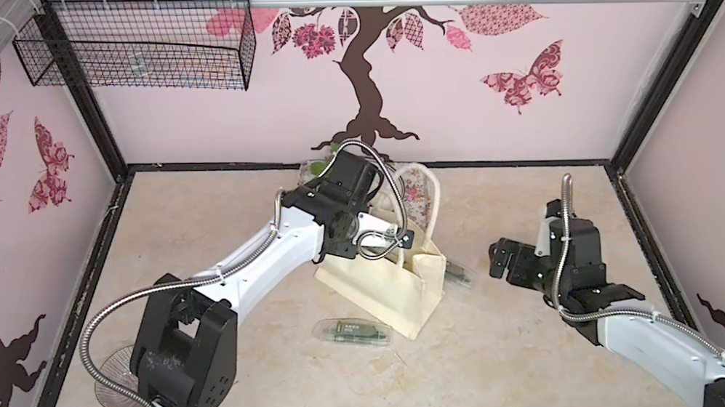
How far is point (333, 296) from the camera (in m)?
1.008
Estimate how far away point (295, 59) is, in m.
1.073
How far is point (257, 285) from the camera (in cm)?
56.4
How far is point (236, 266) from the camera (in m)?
0.558
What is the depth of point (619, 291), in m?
0.665
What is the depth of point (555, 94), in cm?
116.0
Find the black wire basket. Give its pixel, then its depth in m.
(147, 21), 0.951 m
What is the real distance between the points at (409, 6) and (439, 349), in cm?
63.6
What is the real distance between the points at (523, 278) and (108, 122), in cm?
92.4
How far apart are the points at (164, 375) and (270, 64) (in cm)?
72.8
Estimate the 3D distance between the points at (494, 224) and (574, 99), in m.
0.336
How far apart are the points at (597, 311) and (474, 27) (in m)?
0.626
